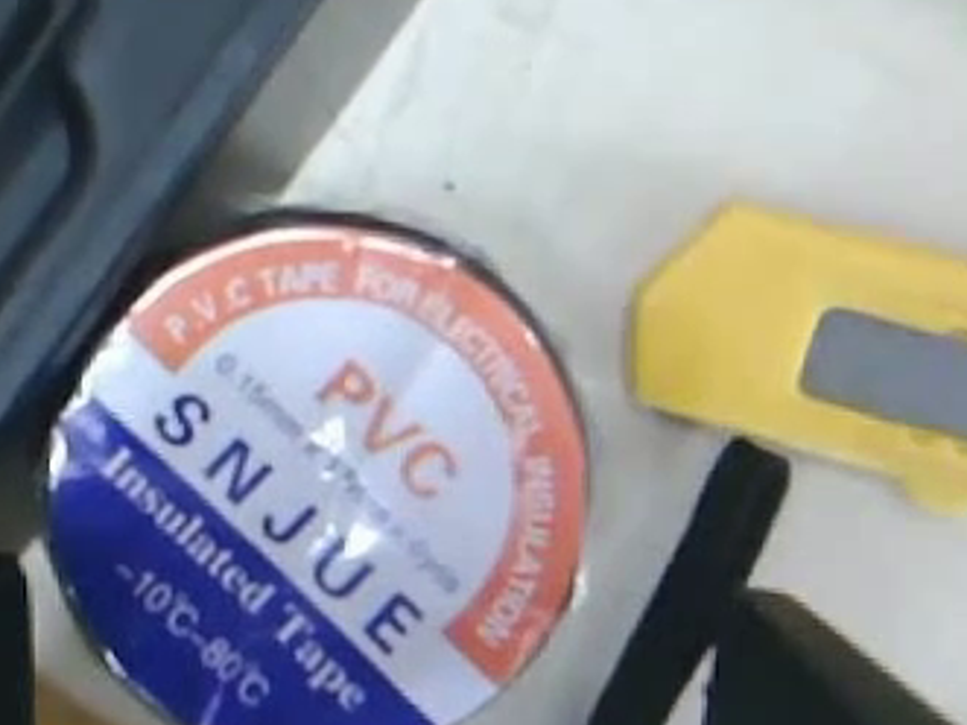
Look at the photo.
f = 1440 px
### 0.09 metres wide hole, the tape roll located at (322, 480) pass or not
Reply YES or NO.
YES

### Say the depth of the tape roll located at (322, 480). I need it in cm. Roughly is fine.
13 centimetres

